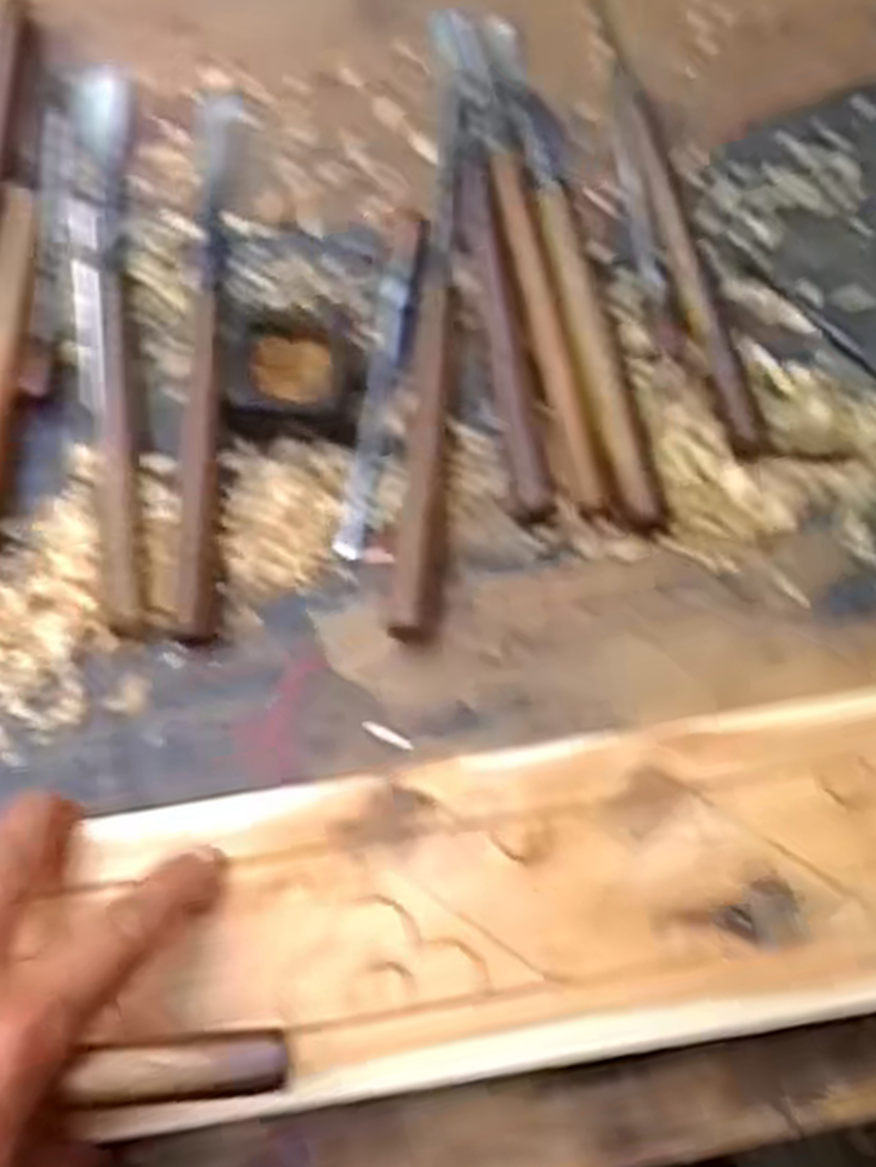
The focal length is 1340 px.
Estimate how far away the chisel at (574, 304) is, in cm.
55.3
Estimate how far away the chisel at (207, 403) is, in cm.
54.3
